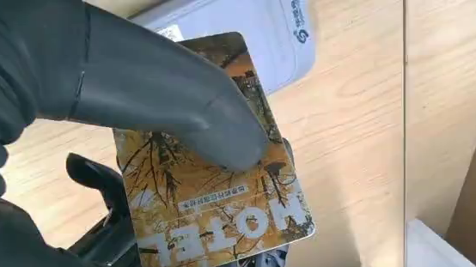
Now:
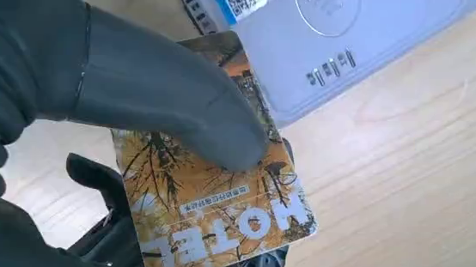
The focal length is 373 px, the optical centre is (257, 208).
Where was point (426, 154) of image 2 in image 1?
hidden
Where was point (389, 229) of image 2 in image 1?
hidden
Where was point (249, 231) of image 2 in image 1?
moved
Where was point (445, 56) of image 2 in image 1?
[292, 101]
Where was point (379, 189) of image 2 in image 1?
hidden
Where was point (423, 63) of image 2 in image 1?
[280, 104]
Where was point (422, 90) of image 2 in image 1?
[278, 120]
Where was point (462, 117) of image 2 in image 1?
[301, 139]
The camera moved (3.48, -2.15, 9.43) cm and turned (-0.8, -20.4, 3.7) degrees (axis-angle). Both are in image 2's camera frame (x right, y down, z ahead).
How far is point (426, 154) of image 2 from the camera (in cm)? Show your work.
Match in image 1: hidden, so can't triangulate
Depth: about 22.6 cm
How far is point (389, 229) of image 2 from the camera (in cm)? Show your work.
Match in image 1: hidden, so can't triangulate
Depth: about 25.6 cm
